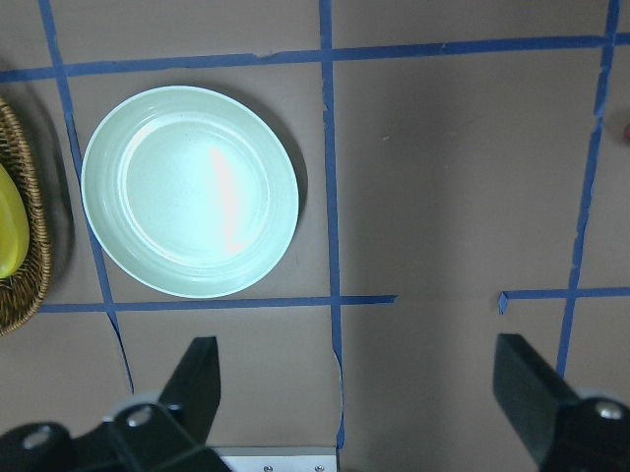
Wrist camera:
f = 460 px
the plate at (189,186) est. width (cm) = 19.6
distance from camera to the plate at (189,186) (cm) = 43.4
